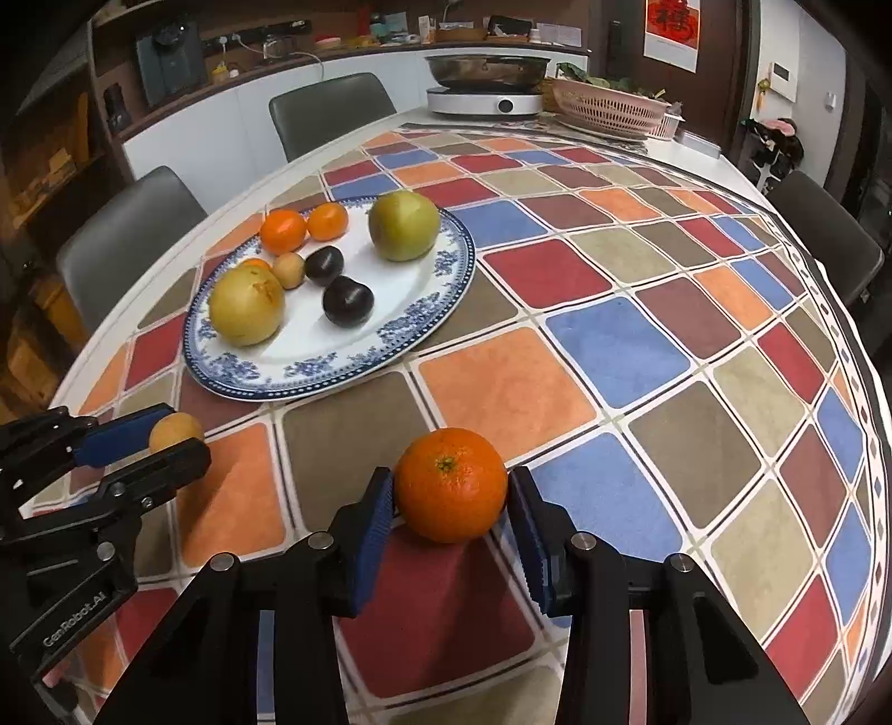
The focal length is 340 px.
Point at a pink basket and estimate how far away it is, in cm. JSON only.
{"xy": [611, 109], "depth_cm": 39.3}
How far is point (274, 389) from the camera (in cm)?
15.4
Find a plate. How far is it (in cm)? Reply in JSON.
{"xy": [335, 371], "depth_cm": 15.9}
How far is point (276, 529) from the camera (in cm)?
12.7
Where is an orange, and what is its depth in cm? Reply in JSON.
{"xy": [450, 484], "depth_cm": 10.2}
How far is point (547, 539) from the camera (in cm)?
7.8
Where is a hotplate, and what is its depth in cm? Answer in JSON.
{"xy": [484, 105], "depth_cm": 47.8}
